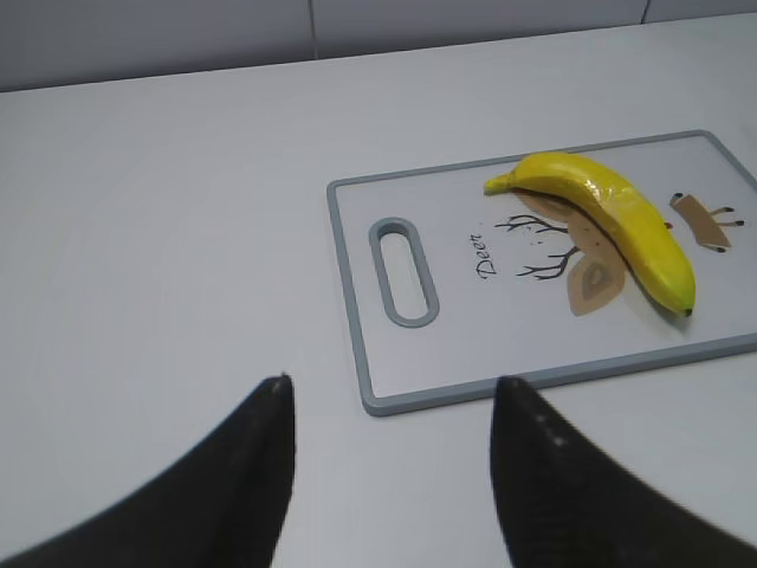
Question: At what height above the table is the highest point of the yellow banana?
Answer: The top of the yellow banana is 3.7 cm above the table.

